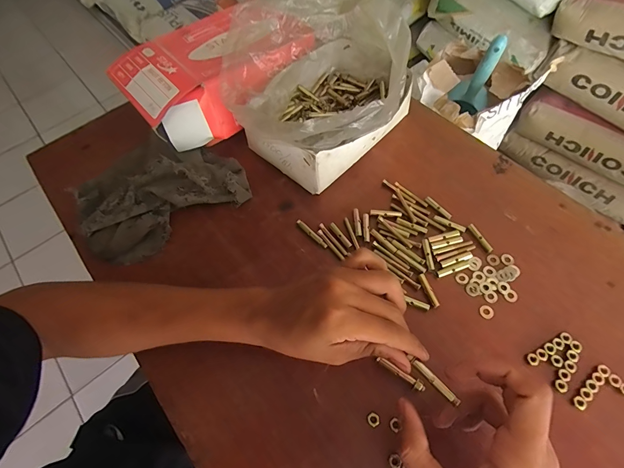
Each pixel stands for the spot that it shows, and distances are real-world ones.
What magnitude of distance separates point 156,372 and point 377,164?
13.57 inches

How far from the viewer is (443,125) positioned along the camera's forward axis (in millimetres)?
463

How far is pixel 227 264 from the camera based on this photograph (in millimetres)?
365

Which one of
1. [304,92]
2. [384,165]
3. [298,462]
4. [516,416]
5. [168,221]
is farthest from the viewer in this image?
[304,92]

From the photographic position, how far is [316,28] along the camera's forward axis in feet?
1.464

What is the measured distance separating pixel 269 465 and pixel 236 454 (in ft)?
0.101

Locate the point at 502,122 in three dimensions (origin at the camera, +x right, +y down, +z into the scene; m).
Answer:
(0.341, -0.201, 0.587)

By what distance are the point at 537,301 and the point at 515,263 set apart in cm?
4.4

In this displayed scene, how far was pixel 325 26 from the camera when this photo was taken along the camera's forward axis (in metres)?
0.446

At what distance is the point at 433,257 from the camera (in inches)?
14.11

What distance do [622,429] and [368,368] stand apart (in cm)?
21.8

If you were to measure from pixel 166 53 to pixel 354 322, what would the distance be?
405 mm

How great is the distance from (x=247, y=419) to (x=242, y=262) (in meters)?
0.155

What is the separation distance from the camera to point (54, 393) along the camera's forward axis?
3.003 feet

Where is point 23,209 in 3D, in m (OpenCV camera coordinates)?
(-1.090, -0.094, 1.238)

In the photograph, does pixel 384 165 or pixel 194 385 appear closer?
pixel 194 385

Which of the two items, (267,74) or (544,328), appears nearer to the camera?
(544,328)

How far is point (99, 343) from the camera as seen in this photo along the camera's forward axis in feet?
0.992

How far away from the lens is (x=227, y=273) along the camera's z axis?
0.361 metres

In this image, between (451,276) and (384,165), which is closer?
(451,276)

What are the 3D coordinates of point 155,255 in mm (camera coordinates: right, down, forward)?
(-181, 24, 378)

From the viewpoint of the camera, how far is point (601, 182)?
0.892 meters

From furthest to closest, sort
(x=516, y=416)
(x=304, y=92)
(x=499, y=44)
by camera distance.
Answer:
1. (x=499, y=44)
2. (x=304, y=92)
3. (x=516, y=416)
